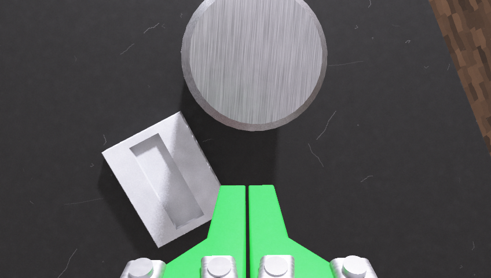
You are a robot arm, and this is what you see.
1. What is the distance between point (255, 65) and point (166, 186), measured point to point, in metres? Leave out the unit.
0.14
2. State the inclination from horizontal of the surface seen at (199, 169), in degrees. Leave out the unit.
0
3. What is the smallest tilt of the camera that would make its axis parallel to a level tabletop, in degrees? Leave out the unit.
80
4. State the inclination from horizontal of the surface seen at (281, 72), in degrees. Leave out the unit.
0
